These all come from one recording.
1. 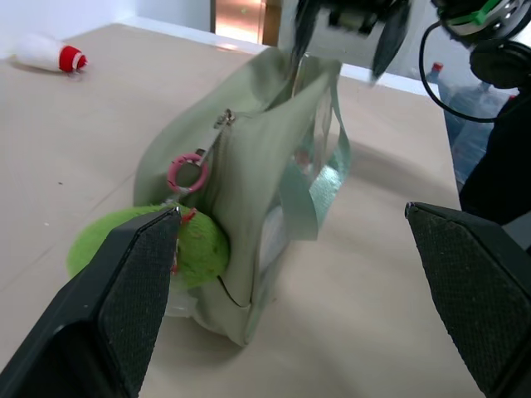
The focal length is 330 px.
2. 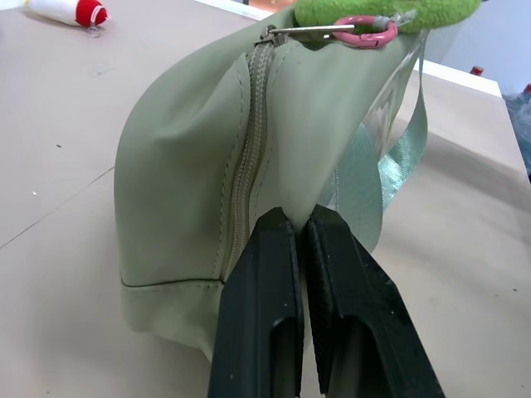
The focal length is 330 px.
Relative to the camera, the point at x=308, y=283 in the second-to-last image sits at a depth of 0.289 m.
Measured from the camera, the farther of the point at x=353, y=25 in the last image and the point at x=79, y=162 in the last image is the point at x=79, y=162 in the last image.
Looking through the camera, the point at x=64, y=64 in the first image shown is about 0.511 m away.
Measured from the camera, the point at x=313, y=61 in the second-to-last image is 0.248 m away.
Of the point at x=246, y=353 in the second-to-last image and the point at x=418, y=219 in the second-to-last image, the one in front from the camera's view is the point at x=418, y=219 in the second-to-last image.
